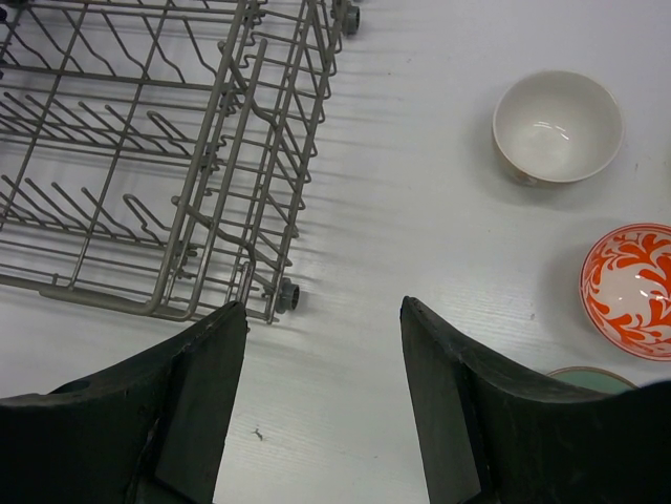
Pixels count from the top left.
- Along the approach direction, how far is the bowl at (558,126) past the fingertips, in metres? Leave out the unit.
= 0.286
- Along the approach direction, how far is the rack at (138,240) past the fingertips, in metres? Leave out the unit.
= 0.220
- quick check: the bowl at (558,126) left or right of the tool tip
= right
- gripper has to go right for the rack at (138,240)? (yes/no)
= no
